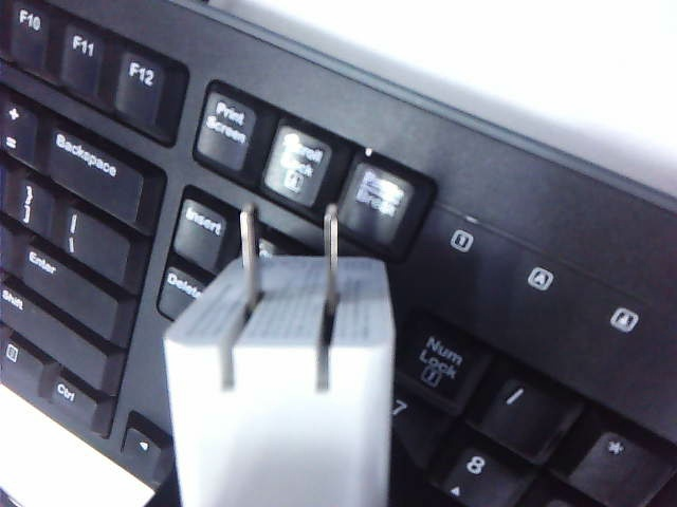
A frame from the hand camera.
What is the distance between the camera and the point at x=439, y=297? [inches]

That's 3.9 in.

please estimate depth for the point at x=601, y=410
[inches]

It's about 3.7 in away.

Which one's further back, the point at x=139, y=147 or the point at x=567, y=152?

The point at x=139, y=147 is farther.

How far back from the lens is the point at x=656, y=188? [inches]

Approximately 3.3 in.

What's the distance to the point at x=191, y=397 from the camera position? [inches]

I'd estimate 2.7 in.

